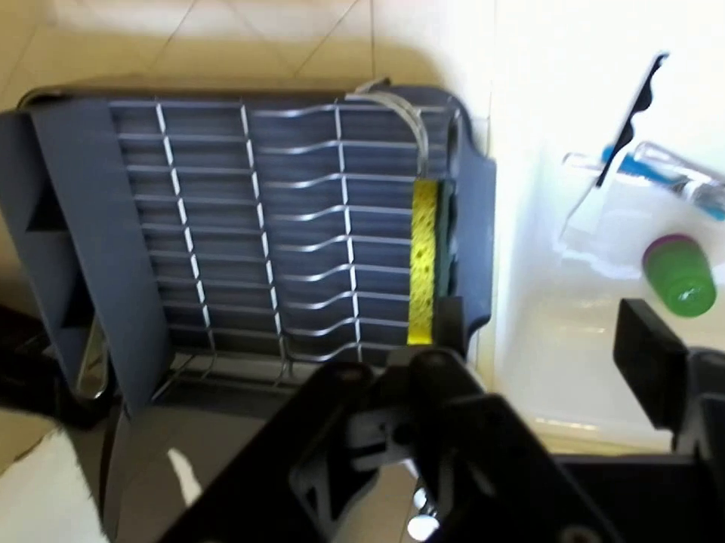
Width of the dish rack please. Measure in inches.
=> About 16.4 inches.
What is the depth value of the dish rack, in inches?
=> About 21.4 inches.
